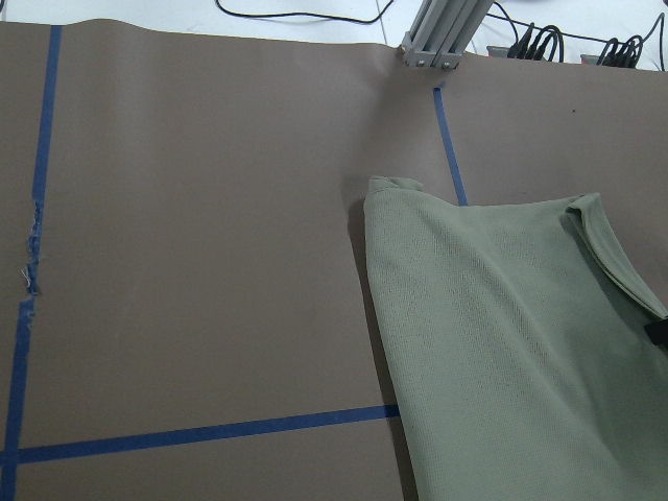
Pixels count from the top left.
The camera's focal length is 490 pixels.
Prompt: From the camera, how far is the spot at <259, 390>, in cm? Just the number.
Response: 38.7

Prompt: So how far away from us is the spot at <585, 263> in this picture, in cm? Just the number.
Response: 51.0

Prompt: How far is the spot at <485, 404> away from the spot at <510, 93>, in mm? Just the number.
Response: 376

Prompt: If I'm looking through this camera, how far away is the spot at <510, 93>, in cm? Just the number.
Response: 58.9

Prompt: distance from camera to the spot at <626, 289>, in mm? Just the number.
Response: 502

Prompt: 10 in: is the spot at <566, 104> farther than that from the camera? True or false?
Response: True

